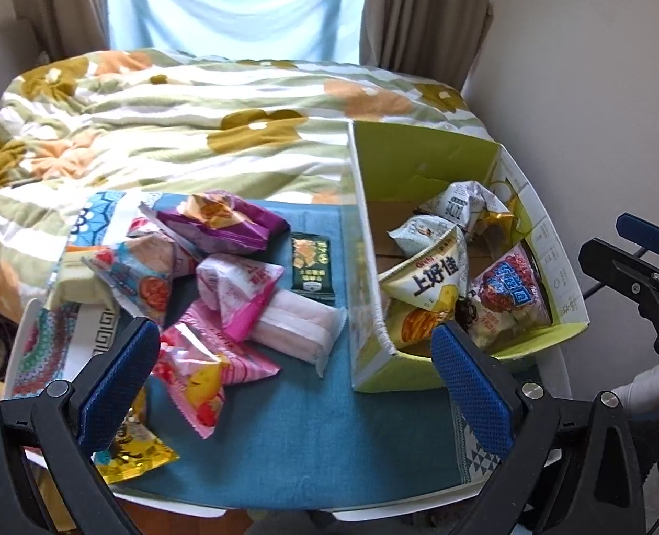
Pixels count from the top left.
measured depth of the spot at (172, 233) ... 38.4 cm.
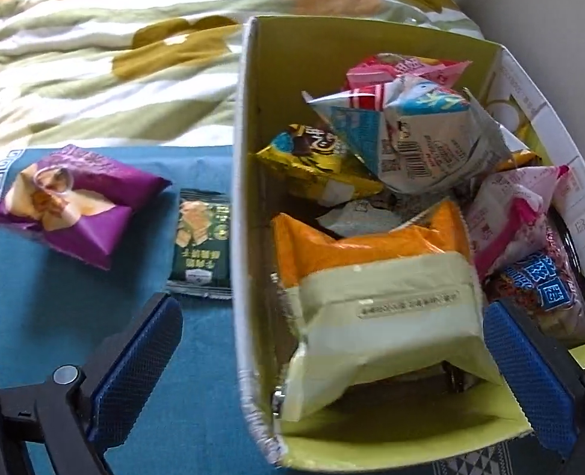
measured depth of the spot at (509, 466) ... 23.0 cm.
